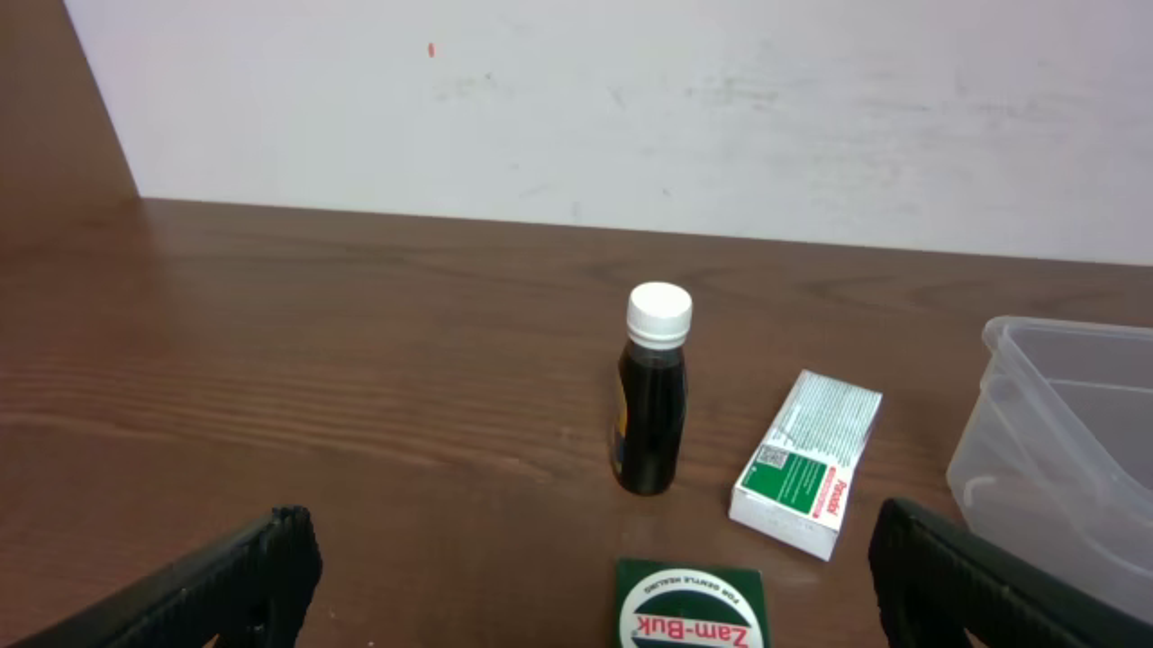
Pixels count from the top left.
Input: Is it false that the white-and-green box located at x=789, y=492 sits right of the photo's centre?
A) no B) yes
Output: A
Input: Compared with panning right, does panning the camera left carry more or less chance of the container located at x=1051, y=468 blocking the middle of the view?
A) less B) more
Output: A
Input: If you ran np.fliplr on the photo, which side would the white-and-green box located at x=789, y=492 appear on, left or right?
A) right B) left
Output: B
